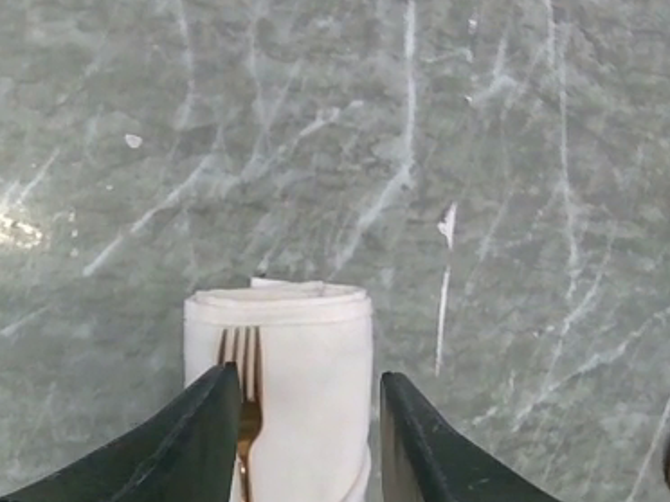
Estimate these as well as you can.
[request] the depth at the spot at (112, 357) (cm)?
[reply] about 32.7 cm
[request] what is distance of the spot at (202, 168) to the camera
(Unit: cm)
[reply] about 34.8 cm
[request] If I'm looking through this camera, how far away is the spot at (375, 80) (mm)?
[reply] about 388 mm
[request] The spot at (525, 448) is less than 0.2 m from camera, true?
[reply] no
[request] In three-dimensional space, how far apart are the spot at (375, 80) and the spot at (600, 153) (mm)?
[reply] about 162 mm
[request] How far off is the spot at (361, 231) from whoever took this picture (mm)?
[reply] about 381 mm
